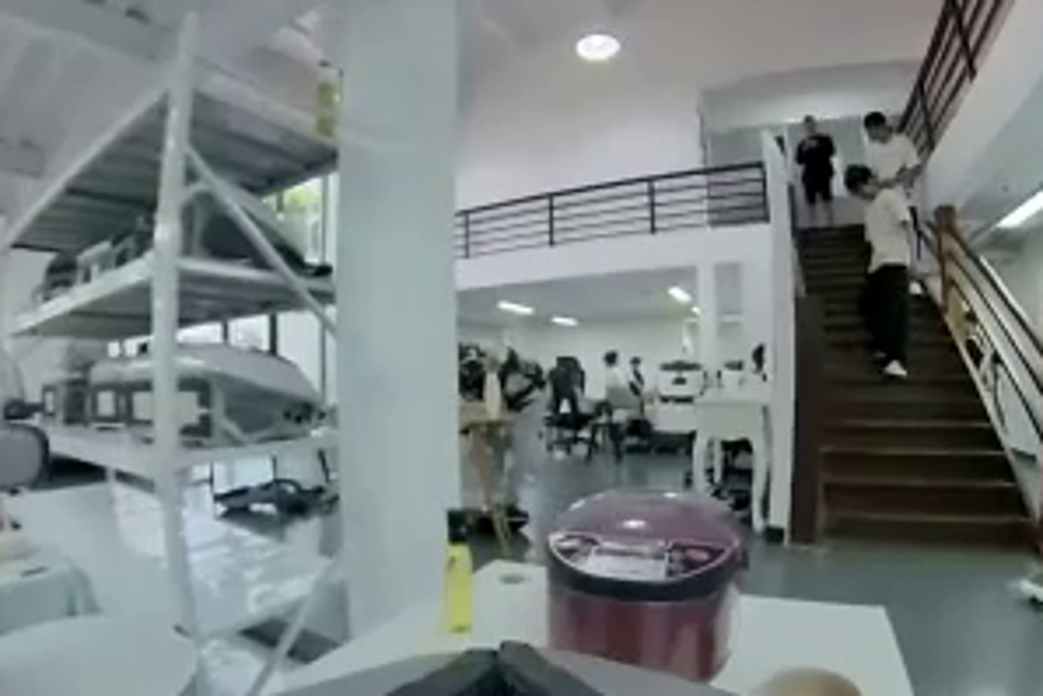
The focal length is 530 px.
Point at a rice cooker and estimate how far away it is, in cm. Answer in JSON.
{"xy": [649, 582], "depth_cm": 53.1}
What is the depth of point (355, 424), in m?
1.302
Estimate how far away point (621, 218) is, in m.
7.057
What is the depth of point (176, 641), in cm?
92.3
